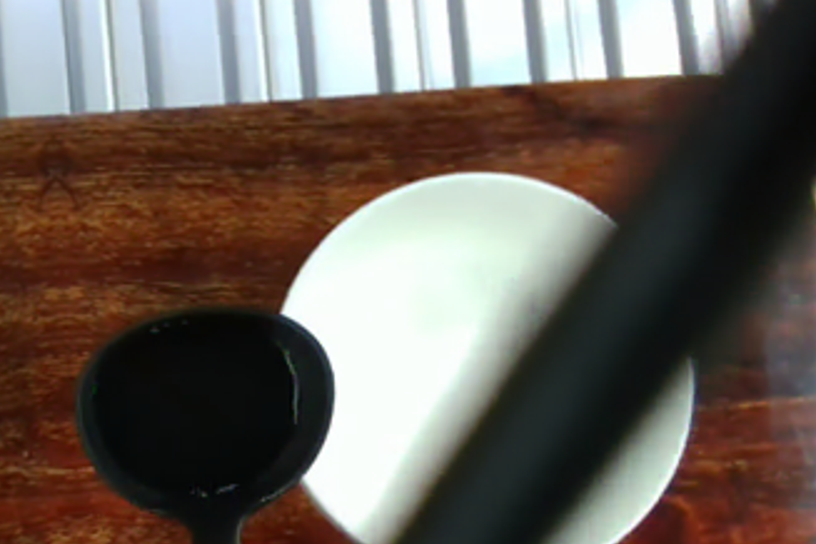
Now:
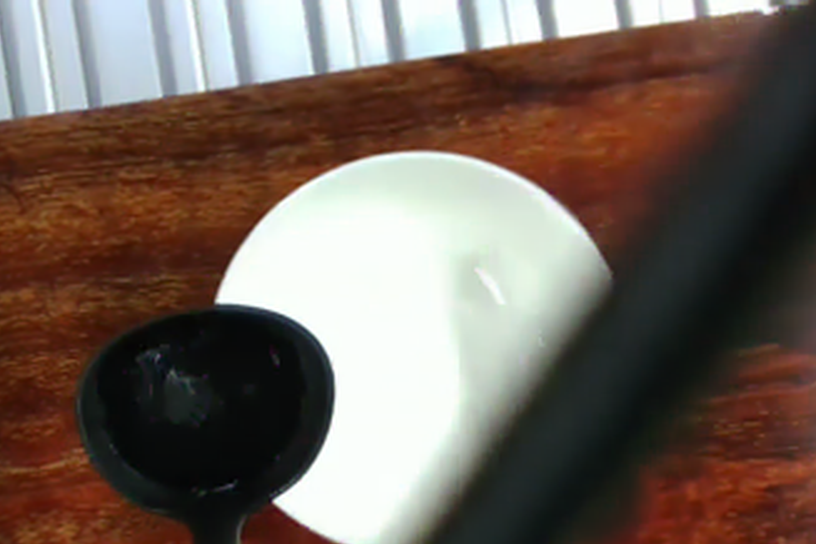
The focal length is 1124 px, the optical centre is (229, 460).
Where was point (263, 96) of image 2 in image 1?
[327, 110]
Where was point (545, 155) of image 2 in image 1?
[603, 192]
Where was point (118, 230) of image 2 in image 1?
[172, 234]
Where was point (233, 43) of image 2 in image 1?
[300, 59]
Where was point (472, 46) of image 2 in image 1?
[538, 78]
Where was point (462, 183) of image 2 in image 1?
[533, 208]
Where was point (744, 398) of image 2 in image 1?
[792, 446]
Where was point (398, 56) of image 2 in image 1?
[463, 82]
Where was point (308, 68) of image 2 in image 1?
[372, 88]
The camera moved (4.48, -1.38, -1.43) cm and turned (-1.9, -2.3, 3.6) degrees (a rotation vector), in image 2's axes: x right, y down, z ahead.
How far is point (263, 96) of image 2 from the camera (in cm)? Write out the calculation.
In image 1: (327, 110)
Lens distortion: small
Without the rotation = (327, 110) rotated by (1.9, 2.3, -3.6) degrees = (350, 60)
Parallax in x = 350 - 263 = 87 px
Pixels from centre = 350 - 229 = 121 px
Depth = (focal length * move right - pixels from centre * move ahead) / parallax = (1124 * 4.48 - 121 * (-1.43)) / 87 = (5035.52 - (-173.03)) / 87 = 5208.55 / 87 = 59.9 cm
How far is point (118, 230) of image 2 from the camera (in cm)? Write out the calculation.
In image 1: (172, 234)
Lens distortion: small
Without the rotation = (172, 234) rotated by (1.9, 2.3, -3.6) degrees = (202, 198)
Parallax in x = 202 - 118 = 84 px
Pixels from centre = 202 - 229 = -27 px
Depth = (focal length * move right - pixels from centre * move ahead) / parallax = (1124 * 4.48 - (-27) * (-1.43)) / 84 = (5035.52 - 38.61) / 84 = 4996.91 / 84 = 59.5 cm
